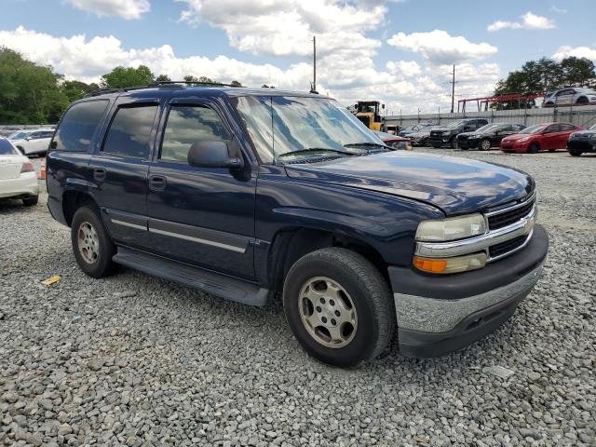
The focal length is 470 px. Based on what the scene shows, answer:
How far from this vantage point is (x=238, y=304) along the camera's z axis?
4207mm

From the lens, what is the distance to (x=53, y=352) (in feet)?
11.1

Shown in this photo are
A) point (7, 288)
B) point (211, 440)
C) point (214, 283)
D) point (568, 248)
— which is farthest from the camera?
point (568, 248)

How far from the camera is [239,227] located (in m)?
3.40

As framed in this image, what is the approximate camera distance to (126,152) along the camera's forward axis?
4.34 metres

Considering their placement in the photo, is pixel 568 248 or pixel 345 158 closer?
pixel 345 158

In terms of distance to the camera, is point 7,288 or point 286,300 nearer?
point 286,300

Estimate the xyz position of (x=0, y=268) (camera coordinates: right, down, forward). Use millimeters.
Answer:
(-3412, 518, 5348)

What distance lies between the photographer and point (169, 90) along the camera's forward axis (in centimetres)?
412

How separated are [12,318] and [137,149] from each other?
5.86 feet

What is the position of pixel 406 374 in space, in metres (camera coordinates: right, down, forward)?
(0.71, 0.99, 3.05)

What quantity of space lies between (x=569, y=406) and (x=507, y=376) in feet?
1.26

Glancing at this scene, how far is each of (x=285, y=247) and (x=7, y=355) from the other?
84.3 inches

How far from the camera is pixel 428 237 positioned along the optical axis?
258cm

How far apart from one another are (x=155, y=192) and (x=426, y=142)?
28.0 meters

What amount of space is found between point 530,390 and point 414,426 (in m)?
0.83

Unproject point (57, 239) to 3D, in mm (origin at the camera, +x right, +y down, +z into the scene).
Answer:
(-3476, 235, 6734)

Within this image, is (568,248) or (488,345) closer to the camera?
(488,345)

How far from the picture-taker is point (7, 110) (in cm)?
6962

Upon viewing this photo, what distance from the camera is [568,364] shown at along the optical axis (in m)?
3.10

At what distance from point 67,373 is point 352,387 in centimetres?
188

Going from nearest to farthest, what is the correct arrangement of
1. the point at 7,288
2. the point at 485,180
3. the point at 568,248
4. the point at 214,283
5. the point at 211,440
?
the point at 211,440
the point at 485,180
the point at 214,283
the point at 7,288
the point at 568,248

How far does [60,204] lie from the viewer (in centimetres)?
520
